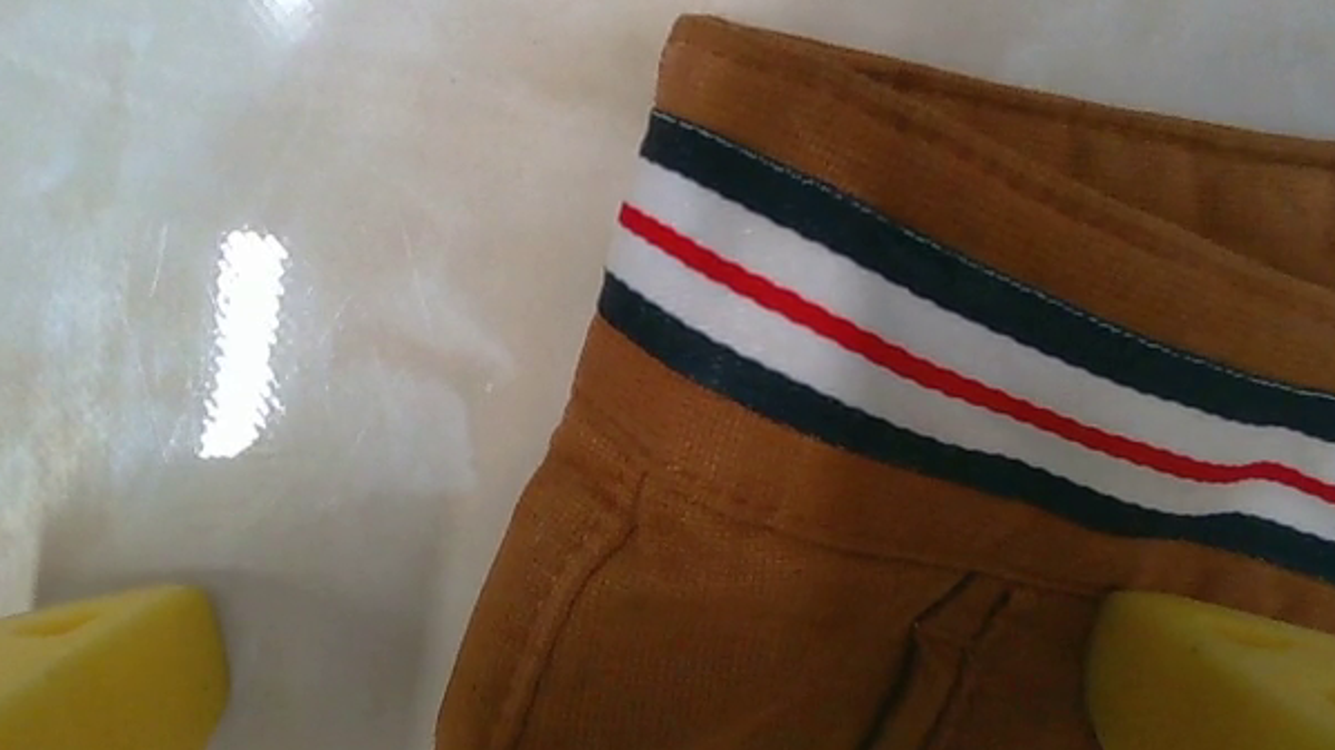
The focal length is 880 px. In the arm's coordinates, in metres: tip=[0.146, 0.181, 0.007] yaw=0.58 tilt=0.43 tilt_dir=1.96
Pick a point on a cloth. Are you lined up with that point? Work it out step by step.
Cloth: pixel (958, 356)
Going straight down, the gripper lands at: (651, 627)
Error right in the picture ≈ 0.031 m
Error up in the picture ≈ 0.030 m
Picture right, in the arm's axes = (cos(yaw), sin(yaw)) = (cos(0.58), sin(0.58)) = (0.836, 0.548)
Picture up, in the arm's axes = (-sin(yaw), cos(yaw)) = (-0.548, 0.836)
Move = error right × picture right + error up × picture up = 0.031 × (0.836, 0.548) + 0.030 × (-0.548, 0.836) = (0.009, 0.042) m
Target = tip + move = (0.146, 0.181) + (0.009, 0.042) = (0.155, 0.223) m
Distance to move = √(0.009² + 0.042²) = 0.043 m
Lined up (within 0.02 m)? 0.043 ≥ 0.02, so no
